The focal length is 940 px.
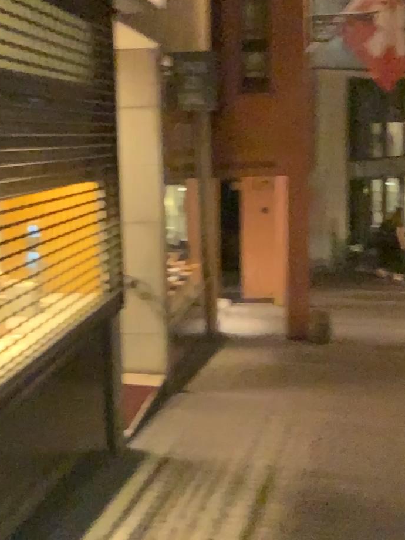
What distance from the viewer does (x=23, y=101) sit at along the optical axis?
4154 millimetres

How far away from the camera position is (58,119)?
4.65 m

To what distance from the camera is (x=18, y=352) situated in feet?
13.6

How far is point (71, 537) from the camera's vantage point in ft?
15.0

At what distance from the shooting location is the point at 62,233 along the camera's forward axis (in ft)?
15.5
